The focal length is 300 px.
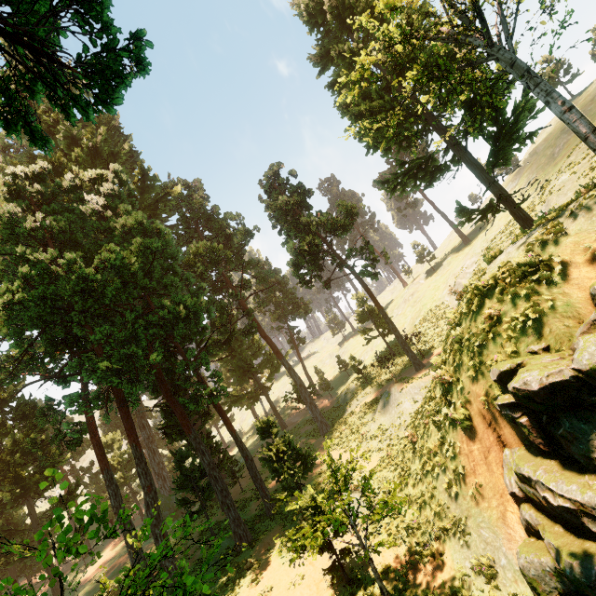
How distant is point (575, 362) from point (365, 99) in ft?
76.7

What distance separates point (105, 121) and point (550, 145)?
59884mm

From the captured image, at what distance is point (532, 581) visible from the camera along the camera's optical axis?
6.96 meters

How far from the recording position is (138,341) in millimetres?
18719

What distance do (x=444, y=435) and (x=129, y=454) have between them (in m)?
51.6

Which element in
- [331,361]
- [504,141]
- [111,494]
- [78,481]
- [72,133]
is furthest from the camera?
[331,361]

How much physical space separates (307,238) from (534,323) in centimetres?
1866

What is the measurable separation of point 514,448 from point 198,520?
99.9ft

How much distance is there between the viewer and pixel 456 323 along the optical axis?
38.1 feet

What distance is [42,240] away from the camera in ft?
78.6

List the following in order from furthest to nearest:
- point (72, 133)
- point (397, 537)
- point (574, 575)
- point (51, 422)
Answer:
point (72, 133), point (51, 422), point (397, 537), point (574, 575)

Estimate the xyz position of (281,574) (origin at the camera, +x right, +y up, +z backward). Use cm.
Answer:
(-76, -1290, -1392)

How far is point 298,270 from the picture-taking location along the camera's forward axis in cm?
2689

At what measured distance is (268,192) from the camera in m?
30.3

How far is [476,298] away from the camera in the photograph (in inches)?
398

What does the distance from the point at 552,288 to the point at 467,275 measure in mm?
28971

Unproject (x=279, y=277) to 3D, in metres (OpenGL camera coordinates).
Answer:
(-2.93, 3.38, -48.12)

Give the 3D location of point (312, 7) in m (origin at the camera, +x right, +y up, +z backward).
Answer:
(1.16, 23.27, -23.91)

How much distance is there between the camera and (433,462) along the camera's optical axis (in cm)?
1224

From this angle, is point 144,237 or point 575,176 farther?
point 575,176

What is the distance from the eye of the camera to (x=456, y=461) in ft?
35.2

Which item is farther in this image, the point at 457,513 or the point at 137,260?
the point at 137,260

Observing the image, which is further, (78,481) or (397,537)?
(78,481)
